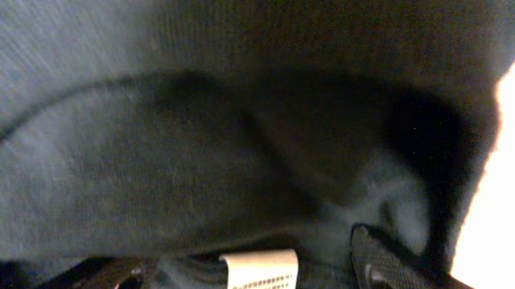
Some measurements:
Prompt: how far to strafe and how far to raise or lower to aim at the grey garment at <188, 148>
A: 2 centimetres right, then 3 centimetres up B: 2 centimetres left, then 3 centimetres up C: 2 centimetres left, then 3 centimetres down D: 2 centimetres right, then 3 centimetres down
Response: B

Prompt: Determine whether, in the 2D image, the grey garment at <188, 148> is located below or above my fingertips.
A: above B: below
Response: A

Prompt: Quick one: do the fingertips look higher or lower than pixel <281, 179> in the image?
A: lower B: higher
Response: A

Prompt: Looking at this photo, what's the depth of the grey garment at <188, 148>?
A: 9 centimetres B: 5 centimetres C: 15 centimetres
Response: A

